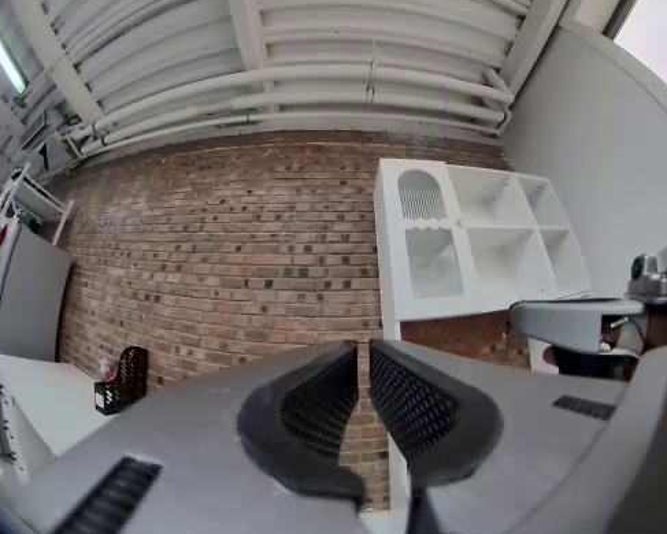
1. So is point (533, 296) further from the camera than 29 cm, would you say? Return a boolean.
True
2. So is point (538, 163) further from the camera than 40 cm, would you say? Return a boolean.
True
3. So is point (221, 337) further from the camera than 40 cm, would you say? Return a boolean.
True
4. So is point (314, 333) further from the camera than 200 cm, would you say? Return a boolean.
False
5. So is point (288, 152) further from the camera than 300 cm, would you say? Return a boolean.
False
6. So is point (249, 171) further from the camera than 200 cm, would you say? Return a boolean.
False
7. Now find how far point (314, 333) is from point (538, 163). Measure in centimeters. Roughly is fine. Leave out the unit.
178
8. Checking: how far is point (445, 62) from my camera right now (centimeters)? Roughly is fine. Leave out the unit.
94
